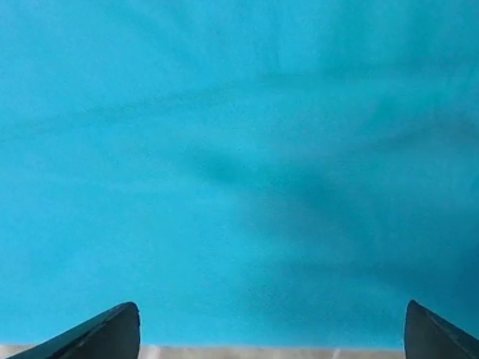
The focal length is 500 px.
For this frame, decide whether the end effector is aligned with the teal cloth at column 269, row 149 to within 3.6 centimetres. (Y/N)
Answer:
Y
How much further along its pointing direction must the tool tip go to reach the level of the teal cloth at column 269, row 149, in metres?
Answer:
0.059 metres
